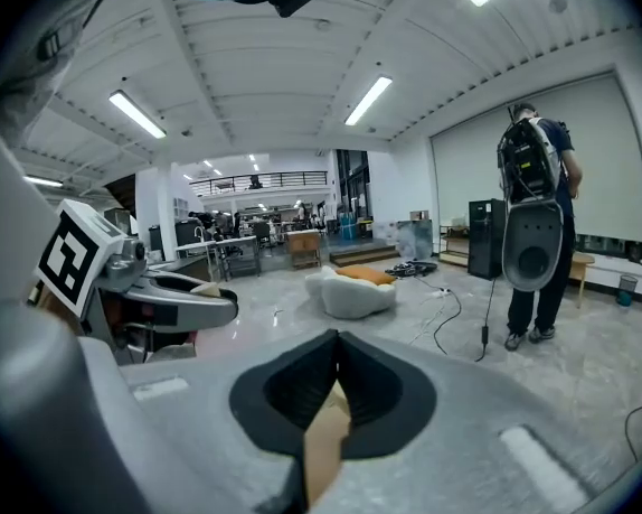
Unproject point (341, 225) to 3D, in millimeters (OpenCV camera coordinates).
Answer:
(731, -1114, 5888)

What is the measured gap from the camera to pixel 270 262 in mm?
3813

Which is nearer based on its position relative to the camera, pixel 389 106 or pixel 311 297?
pixel 311 297

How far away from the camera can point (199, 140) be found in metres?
2.732

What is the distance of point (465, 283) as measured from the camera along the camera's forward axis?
174.7 cm

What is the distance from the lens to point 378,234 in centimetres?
496.7

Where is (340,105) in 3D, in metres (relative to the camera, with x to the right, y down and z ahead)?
(0.296, -2.613, 2.285)

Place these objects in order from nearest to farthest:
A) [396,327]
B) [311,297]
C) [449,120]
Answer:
1. [396,327]
2. [311,297]
3. [449,120]

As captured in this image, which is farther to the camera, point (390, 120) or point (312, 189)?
point (312, 189)

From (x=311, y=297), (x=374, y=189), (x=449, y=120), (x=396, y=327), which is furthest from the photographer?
(x=374, y=189)

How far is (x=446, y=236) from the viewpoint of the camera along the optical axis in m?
2.777

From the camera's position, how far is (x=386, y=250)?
12.813 feet

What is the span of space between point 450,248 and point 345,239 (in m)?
3.583

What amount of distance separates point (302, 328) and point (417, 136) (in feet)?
14.014

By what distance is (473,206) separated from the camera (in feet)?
5.766

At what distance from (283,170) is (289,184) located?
66.9cm

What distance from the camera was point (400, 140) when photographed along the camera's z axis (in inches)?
133.20

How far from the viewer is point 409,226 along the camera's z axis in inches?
126.01

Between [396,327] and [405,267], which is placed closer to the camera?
[396,327]

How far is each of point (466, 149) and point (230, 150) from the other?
488.2 centimetres

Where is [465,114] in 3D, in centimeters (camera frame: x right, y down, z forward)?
(245.1, -242.0, 170.8)

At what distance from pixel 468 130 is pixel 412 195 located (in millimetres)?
1898

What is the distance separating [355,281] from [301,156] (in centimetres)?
748.9
